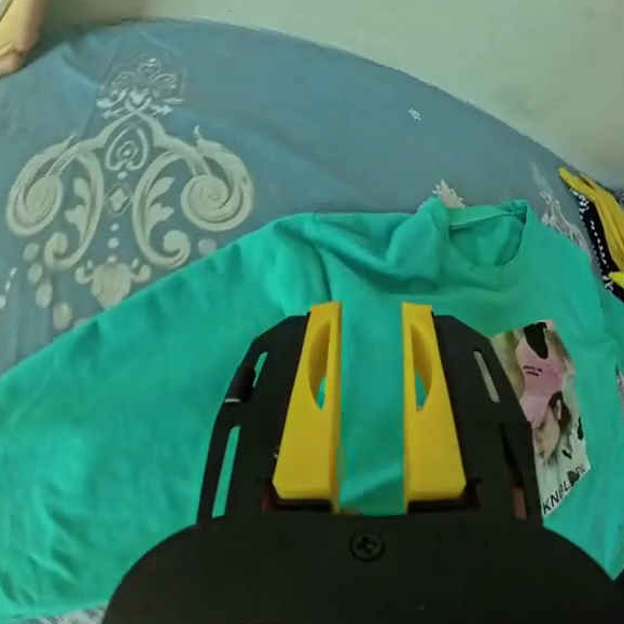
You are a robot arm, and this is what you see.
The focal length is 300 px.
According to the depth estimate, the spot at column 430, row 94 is 18.3 in from the camera.
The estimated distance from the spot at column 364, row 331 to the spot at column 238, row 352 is 4.4 in.
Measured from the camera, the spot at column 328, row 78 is 14.8 in away.
